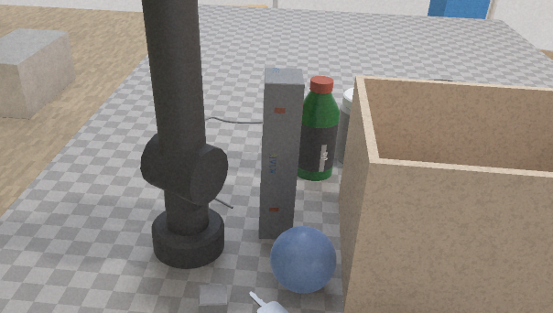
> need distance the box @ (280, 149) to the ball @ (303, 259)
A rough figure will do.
about 0.12 meters
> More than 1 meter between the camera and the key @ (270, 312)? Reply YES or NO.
NO
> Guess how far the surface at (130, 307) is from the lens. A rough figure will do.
about 0.47 meters
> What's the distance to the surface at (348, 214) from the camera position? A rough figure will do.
about 0.52 meters
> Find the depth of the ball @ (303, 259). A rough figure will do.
about 0.46 meters
